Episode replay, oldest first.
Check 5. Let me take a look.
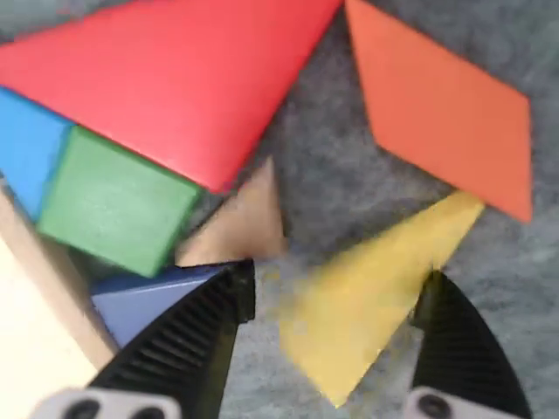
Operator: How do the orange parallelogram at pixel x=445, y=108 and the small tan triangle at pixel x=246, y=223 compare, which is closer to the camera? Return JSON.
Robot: {"answer": "orange parallelogram"}
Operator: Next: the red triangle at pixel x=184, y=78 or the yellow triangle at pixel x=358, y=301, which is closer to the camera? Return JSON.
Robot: {"answer": "red triangle"}
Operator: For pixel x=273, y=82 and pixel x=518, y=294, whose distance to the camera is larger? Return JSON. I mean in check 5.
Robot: {"answer": "pixel x=518, y=294"}
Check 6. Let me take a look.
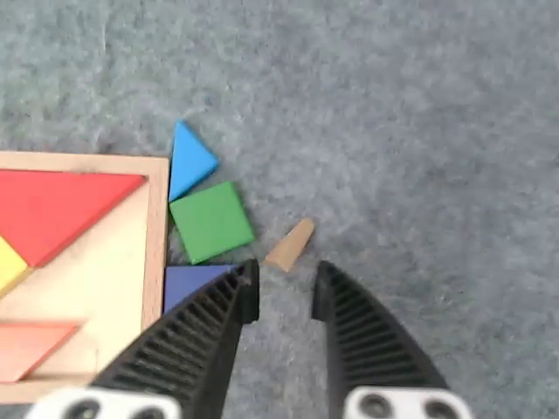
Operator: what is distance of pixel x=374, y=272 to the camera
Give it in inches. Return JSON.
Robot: {"answer_in": 8.8}
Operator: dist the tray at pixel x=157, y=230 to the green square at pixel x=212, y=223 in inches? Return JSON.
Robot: {"answer_in": 1.1}
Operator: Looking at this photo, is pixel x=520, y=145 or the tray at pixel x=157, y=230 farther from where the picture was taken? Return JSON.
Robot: {"answer": "pixel x=520, y=145"}
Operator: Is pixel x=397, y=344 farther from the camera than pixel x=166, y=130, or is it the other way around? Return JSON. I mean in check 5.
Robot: {"answer": "pixel x=397, y=344"}
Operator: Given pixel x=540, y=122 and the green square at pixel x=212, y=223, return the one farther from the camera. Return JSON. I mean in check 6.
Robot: {"answer": "pixel x=540, y=122"}
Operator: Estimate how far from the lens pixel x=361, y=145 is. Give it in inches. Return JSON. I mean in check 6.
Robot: {"answer_in": 9.4}
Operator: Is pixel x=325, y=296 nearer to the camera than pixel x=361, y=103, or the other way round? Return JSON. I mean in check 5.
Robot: {"answer": "pixel x=361, y=103"}
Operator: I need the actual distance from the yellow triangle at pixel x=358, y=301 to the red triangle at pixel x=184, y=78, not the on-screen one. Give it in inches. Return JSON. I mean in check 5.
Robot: {"answer_in": 3.1}
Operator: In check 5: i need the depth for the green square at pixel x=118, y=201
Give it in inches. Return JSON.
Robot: {"answer_in": 4.3}
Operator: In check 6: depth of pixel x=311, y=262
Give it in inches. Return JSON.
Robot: {"answer_in": 8.7}
